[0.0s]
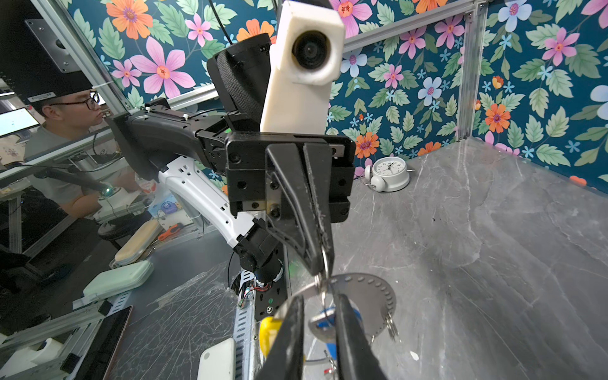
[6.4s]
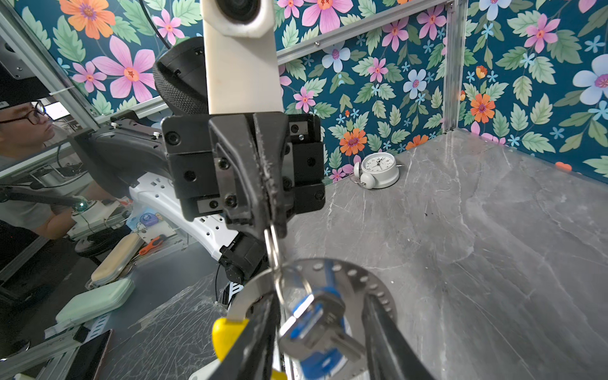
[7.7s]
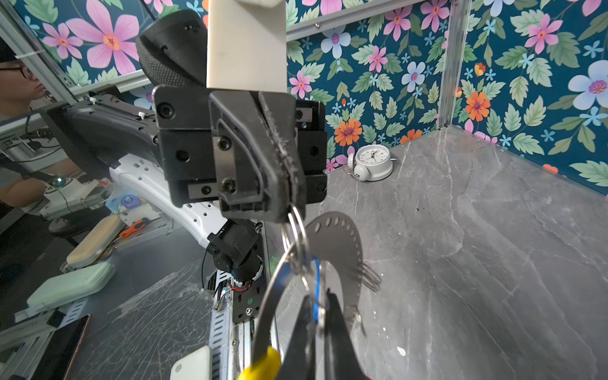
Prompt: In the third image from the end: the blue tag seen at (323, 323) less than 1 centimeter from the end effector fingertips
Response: nope

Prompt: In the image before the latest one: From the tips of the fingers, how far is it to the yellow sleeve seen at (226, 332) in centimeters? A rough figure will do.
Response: 4 centimeters

